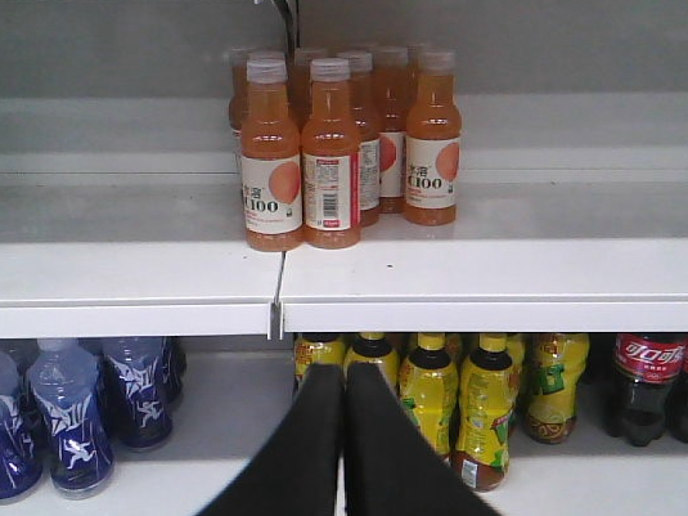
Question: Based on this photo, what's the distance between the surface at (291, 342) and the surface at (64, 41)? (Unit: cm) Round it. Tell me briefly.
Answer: Roughly 54 centimeters.

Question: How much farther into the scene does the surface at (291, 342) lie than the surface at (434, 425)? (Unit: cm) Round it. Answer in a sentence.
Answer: The gap is 28 centimeters.

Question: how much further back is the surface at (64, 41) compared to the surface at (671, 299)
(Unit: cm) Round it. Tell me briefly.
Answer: Looks like 22 centimeters.

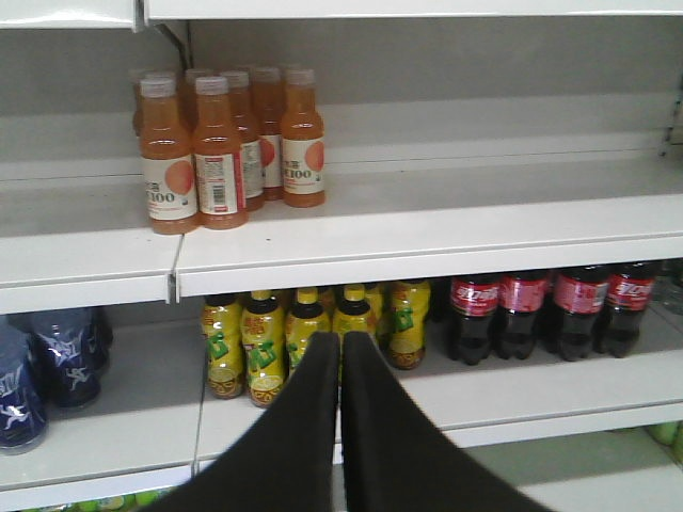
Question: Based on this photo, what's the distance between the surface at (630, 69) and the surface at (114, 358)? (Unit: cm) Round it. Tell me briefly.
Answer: Roughly 105 centimeters.

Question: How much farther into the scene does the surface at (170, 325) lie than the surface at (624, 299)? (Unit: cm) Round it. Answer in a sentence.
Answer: The gap is 15 centimeters.

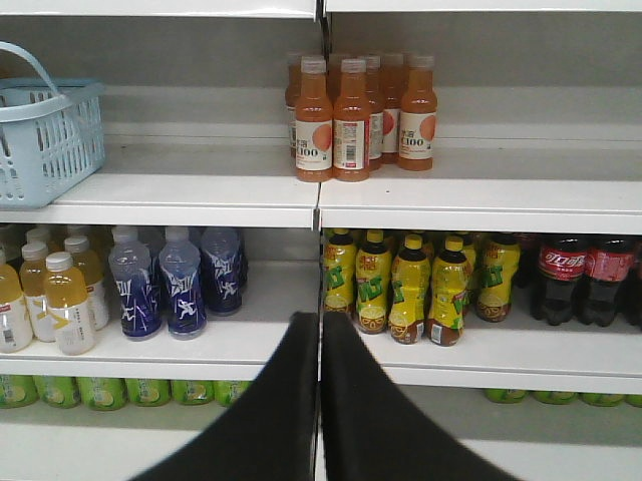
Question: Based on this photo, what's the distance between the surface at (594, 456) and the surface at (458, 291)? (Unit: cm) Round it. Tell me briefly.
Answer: Roughly 48 centimeters.

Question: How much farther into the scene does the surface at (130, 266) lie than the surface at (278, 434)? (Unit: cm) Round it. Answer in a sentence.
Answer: The gap is 81 centimeters.

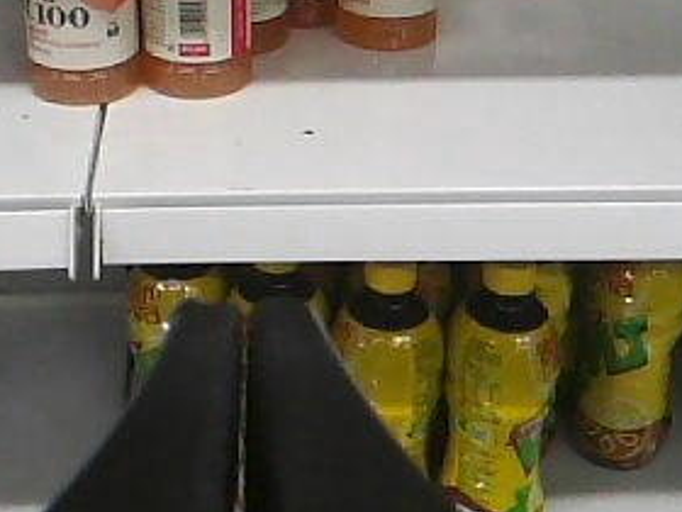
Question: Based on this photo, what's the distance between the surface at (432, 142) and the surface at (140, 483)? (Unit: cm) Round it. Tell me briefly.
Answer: Roughly 55 centimeters.

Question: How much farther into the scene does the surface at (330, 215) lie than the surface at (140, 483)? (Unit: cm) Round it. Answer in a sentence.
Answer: The gap is 50 centimeters.

